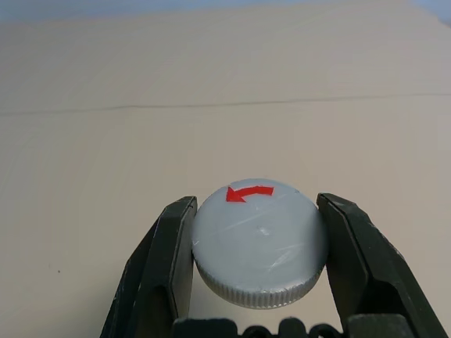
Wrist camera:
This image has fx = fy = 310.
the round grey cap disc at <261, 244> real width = 48 mm
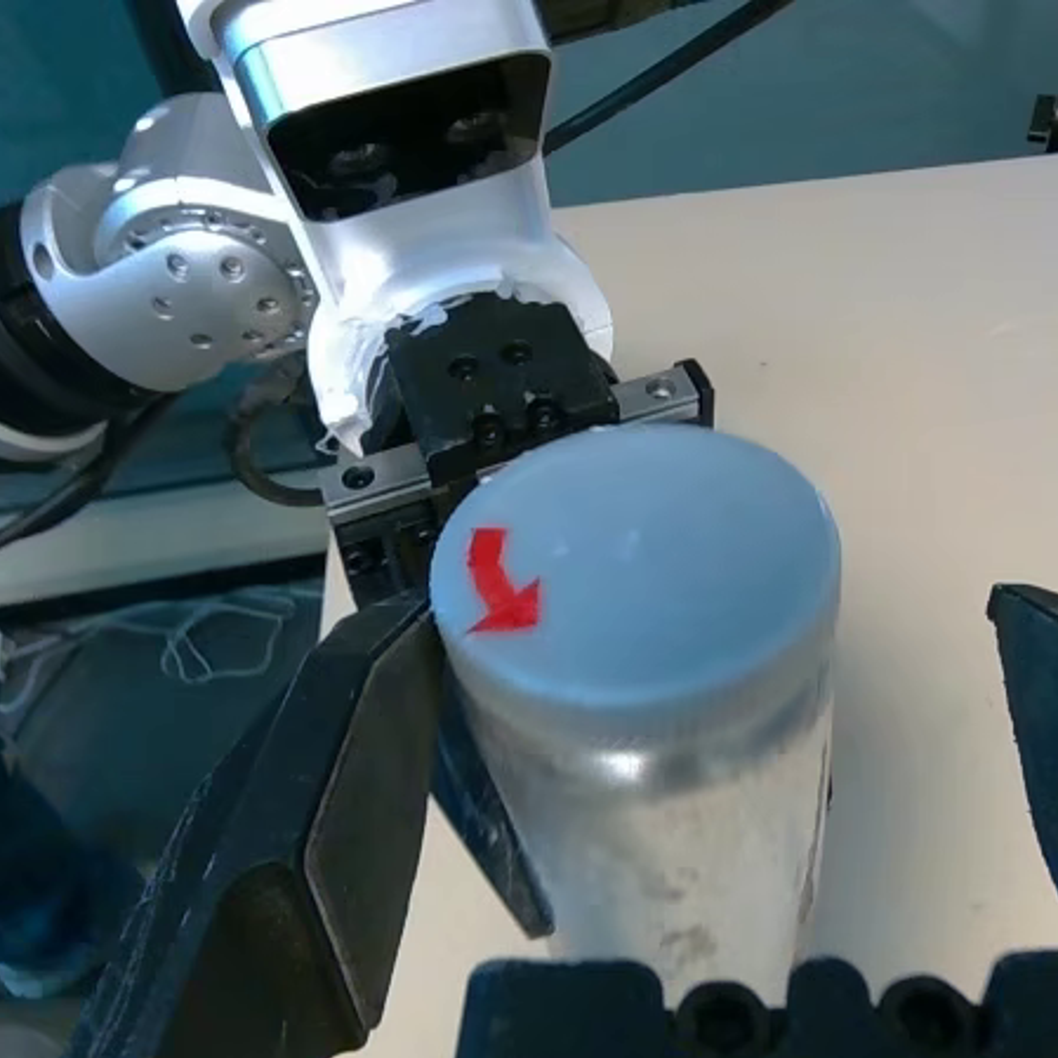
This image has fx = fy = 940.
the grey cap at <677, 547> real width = 49 mm
